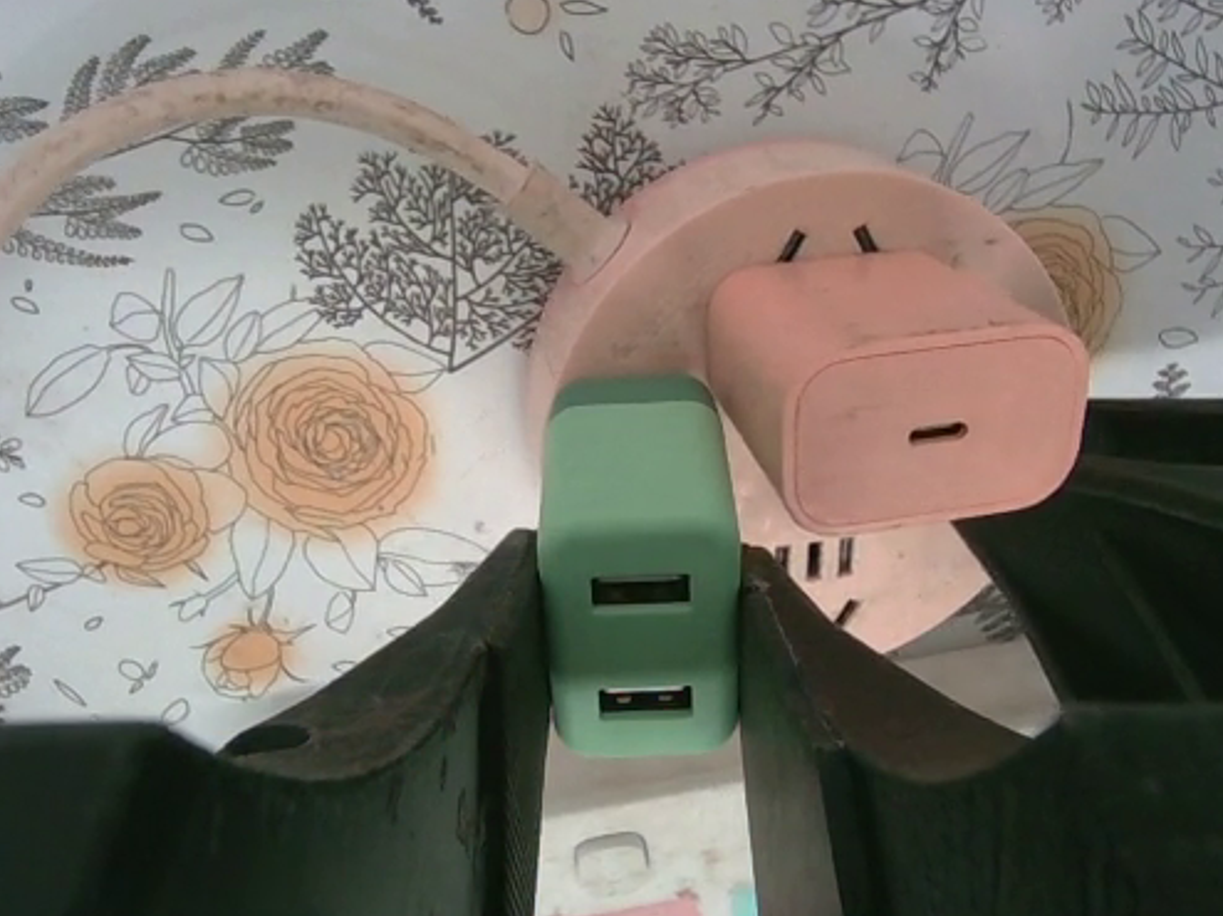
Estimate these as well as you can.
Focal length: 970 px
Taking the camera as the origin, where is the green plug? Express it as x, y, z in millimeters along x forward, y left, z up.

122, -1, -14

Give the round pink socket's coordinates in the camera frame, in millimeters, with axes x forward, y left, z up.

152, -19, 36

